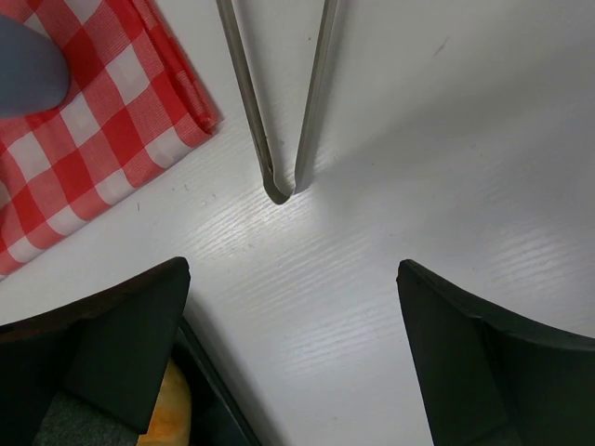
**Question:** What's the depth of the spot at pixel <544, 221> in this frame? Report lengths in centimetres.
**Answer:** Estimated at 22 cm.

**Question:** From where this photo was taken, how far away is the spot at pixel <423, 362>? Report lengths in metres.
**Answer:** About 0.12 m.

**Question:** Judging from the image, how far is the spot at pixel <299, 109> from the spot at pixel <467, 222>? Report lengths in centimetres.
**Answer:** 13 cm

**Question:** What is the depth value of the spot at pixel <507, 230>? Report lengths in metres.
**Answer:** Looks like 0.22 m.

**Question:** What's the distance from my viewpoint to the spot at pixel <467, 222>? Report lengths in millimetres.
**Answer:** Roughly 227 mm.

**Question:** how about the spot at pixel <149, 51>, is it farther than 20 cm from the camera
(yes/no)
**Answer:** Yes

